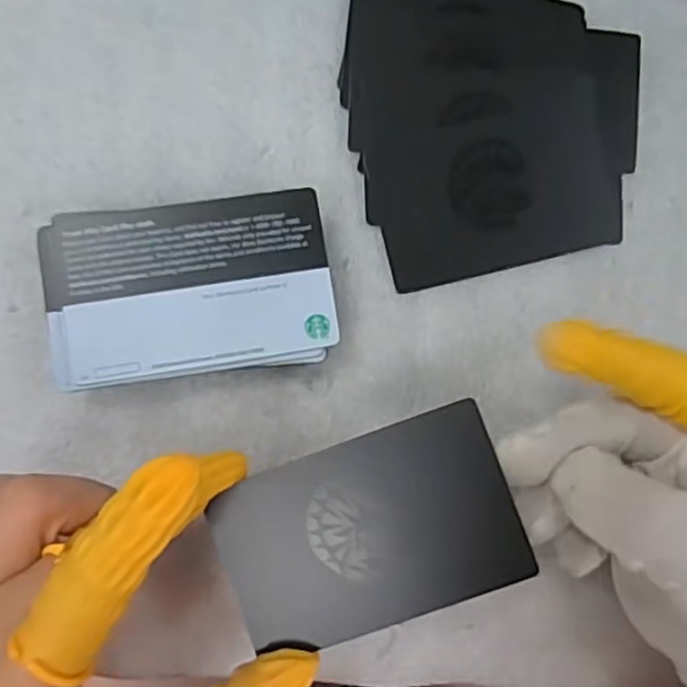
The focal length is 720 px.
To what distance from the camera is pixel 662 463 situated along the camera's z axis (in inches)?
8.57

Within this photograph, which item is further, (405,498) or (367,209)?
(367,209)

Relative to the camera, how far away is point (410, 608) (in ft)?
0.68

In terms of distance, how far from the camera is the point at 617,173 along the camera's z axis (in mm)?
265

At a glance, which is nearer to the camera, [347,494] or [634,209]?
[347,494]

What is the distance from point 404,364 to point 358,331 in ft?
0.07

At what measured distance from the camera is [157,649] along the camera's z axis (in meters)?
0.24

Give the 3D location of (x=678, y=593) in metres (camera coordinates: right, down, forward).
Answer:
(0.088, 0.065, 0.188)

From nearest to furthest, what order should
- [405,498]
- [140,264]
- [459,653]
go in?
[405,498] → [140,264] → [459,653]

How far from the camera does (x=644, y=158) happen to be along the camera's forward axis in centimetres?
26.8

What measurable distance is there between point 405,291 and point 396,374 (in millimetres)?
30

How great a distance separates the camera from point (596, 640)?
0.847ft

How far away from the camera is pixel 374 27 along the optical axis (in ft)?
0.86

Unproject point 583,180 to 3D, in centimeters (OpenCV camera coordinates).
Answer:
(8.7, -5.9, 26.1)

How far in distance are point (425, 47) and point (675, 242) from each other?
11.8cm

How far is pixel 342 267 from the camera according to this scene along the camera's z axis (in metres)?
0.26

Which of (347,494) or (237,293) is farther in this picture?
(237,293)

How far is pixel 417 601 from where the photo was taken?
0.21 metres

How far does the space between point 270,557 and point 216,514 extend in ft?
0.07

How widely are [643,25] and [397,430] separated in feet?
0.61

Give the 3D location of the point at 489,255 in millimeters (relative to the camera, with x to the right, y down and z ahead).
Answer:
(53, -32, 259)

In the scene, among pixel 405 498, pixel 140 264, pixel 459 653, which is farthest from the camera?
pixel 459 653

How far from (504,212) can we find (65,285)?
0.15m
